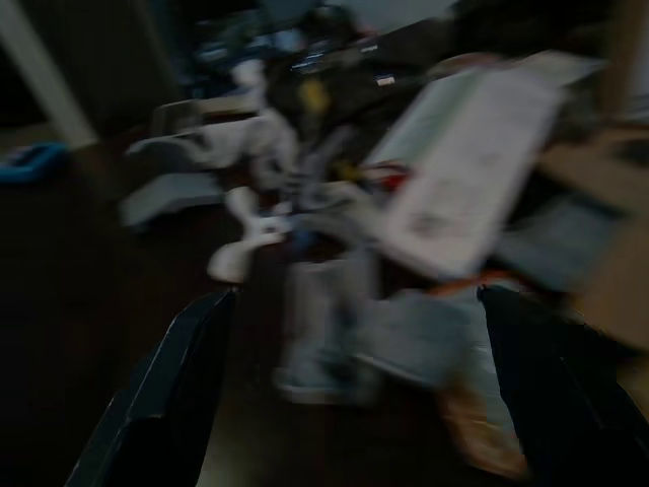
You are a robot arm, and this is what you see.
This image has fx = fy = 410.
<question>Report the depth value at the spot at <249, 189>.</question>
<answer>0.362m.</answer>
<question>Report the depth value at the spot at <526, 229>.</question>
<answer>0.236m.</answer>
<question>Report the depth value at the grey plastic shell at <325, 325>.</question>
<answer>0.213m.</answer>
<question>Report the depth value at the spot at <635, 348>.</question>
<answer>0.162m.</answer>
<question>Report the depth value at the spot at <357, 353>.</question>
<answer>0.197m.</answer>
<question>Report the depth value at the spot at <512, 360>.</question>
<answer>0.091m.</answer>
